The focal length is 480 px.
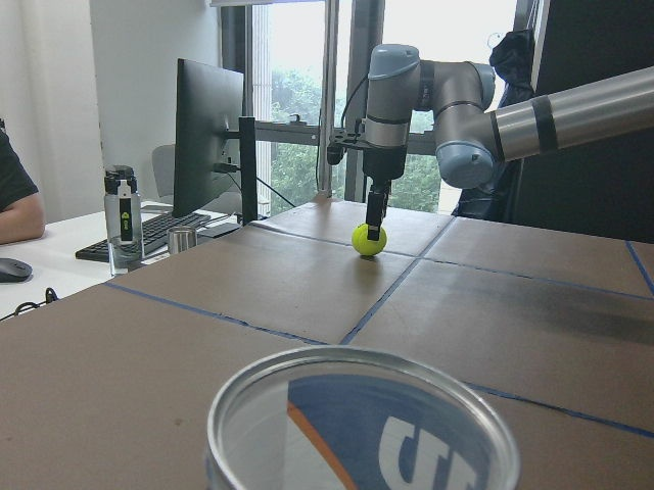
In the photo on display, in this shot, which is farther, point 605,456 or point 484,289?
point 484,289

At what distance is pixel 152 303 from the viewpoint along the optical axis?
675 mm

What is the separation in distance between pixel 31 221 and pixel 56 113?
1.22m

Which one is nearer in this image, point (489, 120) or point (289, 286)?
point (489, 120)

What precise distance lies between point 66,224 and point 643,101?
1392 mm

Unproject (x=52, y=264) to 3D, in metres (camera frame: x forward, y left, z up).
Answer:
(1.063, 0.616, -0.038)

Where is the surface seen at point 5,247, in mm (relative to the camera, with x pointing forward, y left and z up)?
(1160, 788, 1)

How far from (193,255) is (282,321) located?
1.037 feet

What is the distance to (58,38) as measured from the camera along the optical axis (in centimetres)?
208.0

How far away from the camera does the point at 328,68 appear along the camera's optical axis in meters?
1.25

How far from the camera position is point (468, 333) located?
63.3 centimetres

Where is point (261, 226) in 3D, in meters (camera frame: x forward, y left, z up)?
(1.093, 0.153, 0.050)

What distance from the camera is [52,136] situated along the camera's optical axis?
2.22 metres

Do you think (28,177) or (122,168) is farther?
(28,177)

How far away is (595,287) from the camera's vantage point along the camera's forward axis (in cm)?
81.8

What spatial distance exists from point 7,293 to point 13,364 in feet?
1.59

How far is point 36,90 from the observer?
7.182 ft

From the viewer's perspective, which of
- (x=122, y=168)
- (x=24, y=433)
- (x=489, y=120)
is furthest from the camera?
(x=122, y=168)

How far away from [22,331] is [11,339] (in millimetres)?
21

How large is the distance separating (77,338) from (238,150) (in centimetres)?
78.0

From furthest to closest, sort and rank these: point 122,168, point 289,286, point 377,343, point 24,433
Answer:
point 122,168, point 289,286, point 377,343, point 24,433

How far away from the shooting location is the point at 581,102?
610 millimetres

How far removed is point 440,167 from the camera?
674mm
